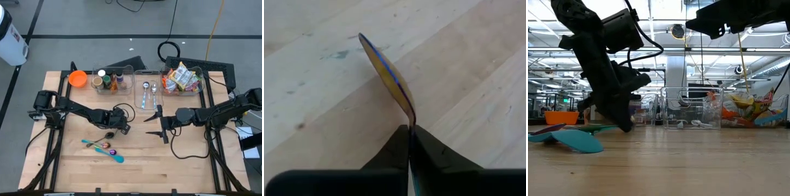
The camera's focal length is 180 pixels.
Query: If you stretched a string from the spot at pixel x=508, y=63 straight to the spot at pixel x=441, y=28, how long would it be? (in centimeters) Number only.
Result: 5.2
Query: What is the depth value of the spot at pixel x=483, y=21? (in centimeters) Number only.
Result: 11.8
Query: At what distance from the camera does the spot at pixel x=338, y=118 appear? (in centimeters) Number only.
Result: 9.8
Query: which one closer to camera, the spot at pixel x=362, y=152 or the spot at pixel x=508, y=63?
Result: spot at pixel x=362, y=152
